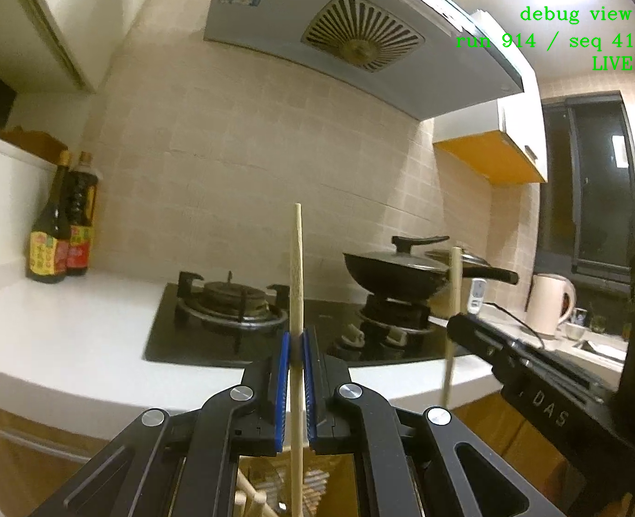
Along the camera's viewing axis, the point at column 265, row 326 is 474 mm out.
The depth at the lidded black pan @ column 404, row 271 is 596 mm.
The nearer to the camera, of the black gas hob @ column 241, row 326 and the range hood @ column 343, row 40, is the black gas hob.
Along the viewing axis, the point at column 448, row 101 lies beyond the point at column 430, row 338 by 246 mm.
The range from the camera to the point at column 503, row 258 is 1216 mm.
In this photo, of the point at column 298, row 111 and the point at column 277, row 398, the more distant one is the point at column 298, row 111.
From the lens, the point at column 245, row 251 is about 796 mm away.
